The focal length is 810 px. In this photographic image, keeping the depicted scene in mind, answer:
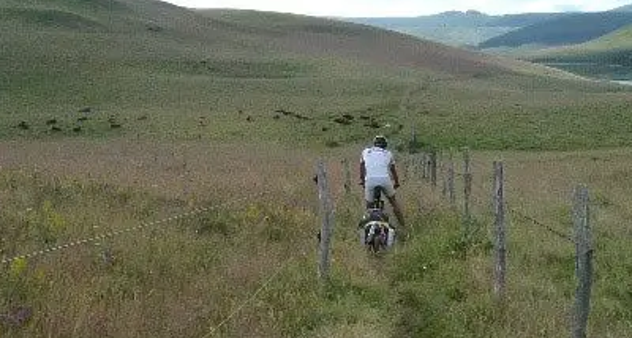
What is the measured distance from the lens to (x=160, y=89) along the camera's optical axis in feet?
246

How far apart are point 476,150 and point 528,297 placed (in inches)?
1551

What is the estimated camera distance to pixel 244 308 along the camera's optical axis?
8.68 metres

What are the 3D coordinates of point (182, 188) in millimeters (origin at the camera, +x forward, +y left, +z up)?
(16643, 2631, -382)

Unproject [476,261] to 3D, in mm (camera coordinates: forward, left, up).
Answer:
(11474, -2287, -1320)

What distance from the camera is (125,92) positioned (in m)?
72.8

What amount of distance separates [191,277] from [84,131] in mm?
44432

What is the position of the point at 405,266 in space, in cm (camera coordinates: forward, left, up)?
(1227, -136, -147)

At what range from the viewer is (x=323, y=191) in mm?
11302

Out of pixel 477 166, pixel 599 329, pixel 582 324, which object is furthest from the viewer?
pixel 477 166

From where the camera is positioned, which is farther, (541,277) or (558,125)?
(558,125)

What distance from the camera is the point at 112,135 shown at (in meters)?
50.7

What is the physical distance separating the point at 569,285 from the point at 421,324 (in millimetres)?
2747

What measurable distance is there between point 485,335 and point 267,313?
2.28 metres

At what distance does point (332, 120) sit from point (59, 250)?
47.6 m

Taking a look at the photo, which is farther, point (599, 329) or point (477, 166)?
point (477, 166)

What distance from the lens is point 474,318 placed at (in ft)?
29.4

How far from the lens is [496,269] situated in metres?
9.81

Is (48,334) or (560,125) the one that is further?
(560,125)

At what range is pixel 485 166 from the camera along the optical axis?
37029 millimetres

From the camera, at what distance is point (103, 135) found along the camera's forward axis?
5075 cm

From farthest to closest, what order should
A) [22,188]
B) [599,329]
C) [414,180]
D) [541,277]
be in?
[414,180], [22,188], [541,277], [599,329]

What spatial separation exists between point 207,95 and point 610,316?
6596 centimetres
